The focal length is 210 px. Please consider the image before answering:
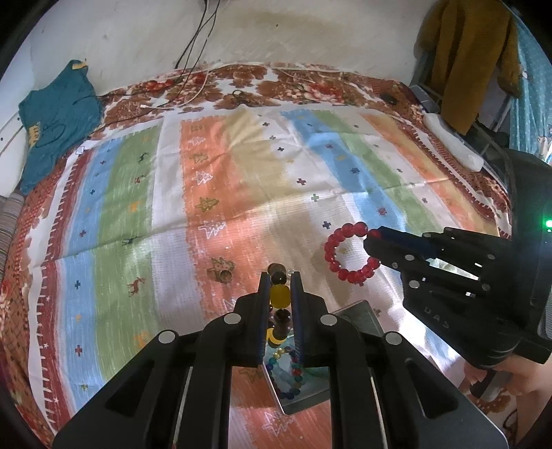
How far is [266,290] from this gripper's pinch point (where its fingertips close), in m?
0.03

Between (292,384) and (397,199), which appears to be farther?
(397,199)

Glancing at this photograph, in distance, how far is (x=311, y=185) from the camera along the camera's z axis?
0.42 m

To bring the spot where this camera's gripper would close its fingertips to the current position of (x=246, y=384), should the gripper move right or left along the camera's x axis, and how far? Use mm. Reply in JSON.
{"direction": "left", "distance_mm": 41}

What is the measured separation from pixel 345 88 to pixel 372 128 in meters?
0.31

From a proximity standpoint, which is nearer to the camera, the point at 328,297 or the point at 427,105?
the point at 328,297

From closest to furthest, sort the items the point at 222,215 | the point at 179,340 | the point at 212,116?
the point at 179,340
the point at 222,215
the point at 212,116

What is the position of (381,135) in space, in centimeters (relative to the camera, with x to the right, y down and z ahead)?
(35.8, -32.7, 63.7)

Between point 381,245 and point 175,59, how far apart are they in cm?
100.7

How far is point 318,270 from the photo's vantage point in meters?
0.32

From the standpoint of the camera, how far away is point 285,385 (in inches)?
8.26

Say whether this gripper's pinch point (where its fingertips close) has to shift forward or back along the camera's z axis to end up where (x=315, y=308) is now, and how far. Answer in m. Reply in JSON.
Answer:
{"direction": "back", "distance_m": 0.045}

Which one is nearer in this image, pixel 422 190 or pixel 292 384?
pixel 292 384

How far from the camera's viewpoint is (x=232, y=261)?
30.9 cm

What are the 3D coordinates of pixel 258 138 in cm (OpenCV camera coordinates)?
(-5.3, -22.1, 49.2)

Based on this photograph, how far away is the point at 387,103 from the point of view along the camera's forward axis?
82.3 centimetres

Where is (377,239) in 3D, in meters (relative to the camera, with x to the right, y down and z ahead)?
(0.081, 0.010, 0.163)

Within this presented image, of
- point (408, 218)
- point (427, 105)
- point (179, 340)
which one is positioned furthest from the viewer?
point (427, 105)

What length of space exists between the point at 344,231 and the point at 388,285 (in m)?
0.19

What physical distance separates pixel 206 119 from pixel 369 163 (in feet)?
1.54

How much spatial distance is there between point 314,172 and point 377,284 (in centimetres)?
26.5

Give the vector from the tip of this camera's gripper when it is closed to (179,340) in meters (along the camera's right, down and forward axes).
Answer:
(-0.035, 0.005, -0.068)

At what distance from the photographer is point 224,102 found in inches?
23.96

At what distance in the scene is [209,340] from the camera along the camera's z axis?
63 millimetres

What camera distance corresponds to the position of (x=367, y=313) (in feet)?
0.74

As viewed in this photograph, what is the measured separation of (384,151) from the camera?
56.9 cm
